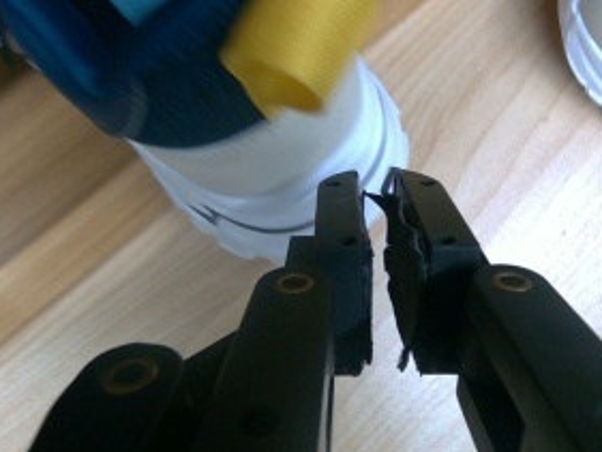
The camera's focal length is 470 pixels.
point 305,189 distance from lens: 0.158m
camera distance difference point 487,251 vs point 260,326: 0.116m
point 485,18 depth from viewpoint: 0.191m
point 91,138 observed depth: 0.193m
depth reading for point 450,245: 0.082m
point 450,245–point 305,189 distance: 0.082m
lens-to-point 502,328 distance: 0.064m
